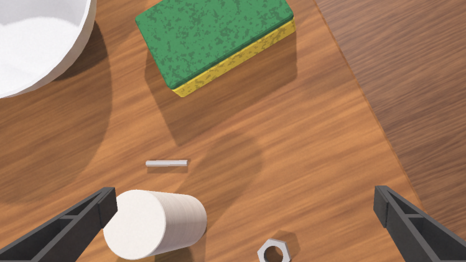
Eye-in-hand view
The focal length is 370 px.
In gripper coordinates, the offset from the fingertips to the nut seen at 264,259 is 1 cm right, 8 cm down and 7 cm forward.
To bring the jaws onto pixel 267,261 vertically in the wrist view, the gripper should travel 8 cm down.
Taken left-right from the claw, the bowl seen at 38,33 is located 19 cm left.
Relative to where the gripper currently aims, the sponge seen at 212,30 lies 3 cm left and 7 cm up.
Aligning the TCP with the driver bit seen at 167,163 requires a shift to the left.
